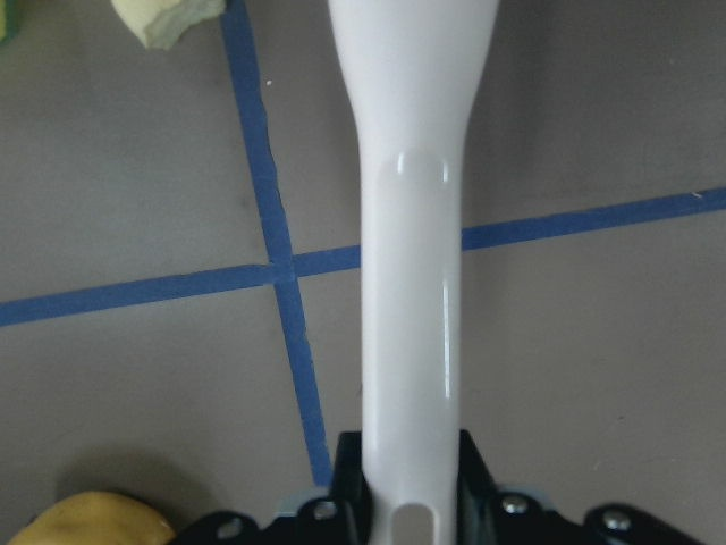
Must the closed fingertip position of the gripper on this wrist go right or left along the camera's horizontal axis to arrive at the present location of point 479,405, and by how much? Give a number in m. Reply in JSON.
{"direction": "right", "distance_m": 0.043}

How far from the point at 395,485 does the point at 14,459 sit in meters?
0.200

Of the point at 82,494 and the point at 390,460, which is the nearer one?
the point at 390,460

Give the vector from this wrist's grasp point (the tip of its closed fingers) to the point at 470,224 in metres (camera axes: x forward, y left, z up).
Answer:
(0.055, -0.031, 0.078)

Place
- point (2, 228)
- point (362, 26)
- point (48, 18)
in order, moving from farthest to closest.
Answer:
point (2, 228)
point (48, 18)
point (362, 26)

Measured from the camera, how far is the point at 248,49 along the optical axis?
181 mm

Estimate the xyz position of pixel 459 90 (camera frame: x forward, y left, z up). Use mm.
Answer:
(122, -22, 43)

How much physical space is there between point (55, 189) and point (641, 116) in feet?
0.735

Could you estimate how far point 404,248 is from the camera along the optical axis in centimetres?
12.3

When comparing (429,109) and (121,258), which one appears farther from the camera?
(121,258)

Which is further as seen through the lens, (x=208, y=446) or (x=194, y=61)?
(x=208, y=446)

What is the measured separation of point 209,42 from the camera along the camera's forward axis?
17.9 centimetres

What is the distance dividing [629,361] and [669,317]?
0.028 meters

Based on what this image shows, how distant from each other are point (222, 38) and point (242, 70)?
1.2 cm

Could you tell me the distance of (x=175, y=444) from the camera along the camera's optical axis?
0.241m

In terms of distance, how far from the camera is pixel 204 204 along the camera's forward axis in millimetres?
200

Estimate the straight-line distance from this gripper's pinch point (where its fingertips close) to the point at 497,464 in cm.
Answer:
12.7

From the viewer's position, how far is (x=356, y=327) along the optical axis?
0.228m

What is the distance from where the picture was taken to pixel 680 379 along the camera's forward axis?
261mm

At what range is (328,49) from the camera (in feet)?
0.604

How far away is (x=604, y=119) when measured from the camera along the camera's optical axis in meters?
0.205

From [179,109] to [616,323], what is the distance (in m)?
0.207

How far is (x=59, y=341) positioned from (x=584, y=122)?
0.746 feet

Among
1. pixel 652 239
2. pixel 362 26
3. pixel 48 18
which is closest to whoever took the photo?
pixel 362 26

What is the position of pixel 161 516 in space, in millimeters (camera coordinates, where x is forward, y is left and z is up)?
(250, 96, -115)

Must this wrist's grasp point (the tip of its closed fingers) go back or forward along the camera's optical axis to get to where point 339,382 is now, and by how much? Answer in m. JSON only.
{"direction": "forward", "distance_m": 0.078}

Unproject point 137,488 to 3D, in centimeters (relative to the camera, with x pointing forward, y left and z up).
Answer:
(24.9, 10.7, -10.1)
